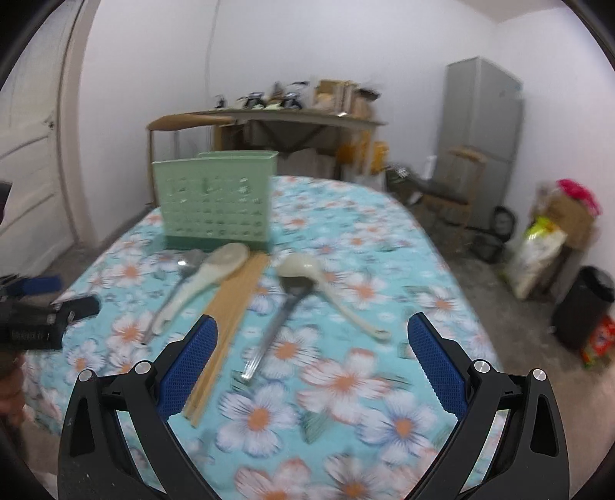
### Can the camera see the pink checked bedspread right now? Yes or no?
no

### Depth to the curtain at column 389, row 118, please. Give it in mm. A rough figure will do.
This photo doesn't show any curtain.

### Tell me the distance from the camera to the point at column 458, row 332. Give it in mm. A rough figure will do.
around 226 millimeters

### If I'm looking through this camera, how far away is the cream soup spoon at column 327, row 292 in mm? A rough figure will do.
around 278 millimeters

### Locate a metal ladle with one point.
column 277, row 323

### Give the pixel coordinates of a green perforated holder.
column 215, row 200

